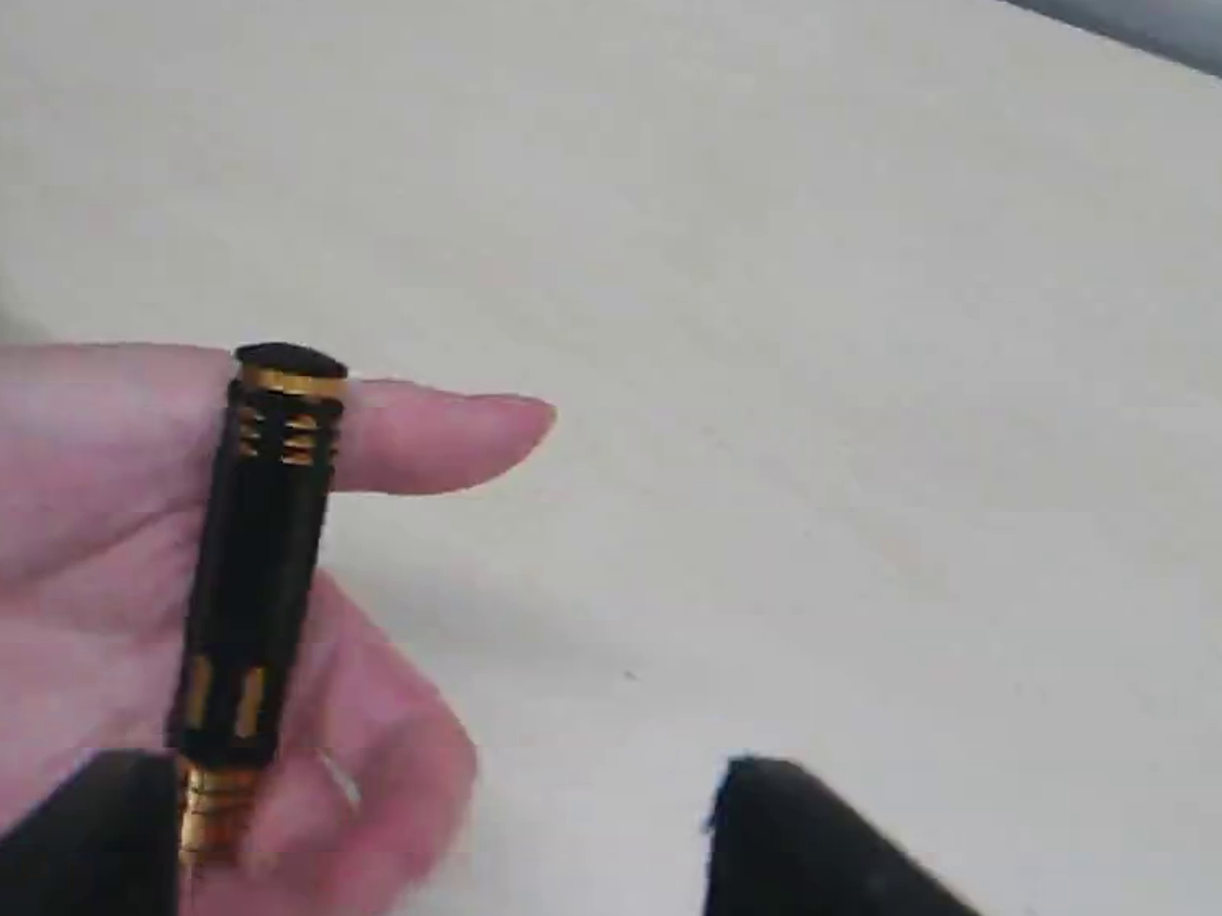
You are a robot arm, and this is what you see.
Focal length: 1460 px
width of the screwdriver @ 259,579 = 1.7 cm
the screwdriver @ 259,579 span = 7.6 cm
the screwdriver @ 259,579 distance from lens = 20.5 cm
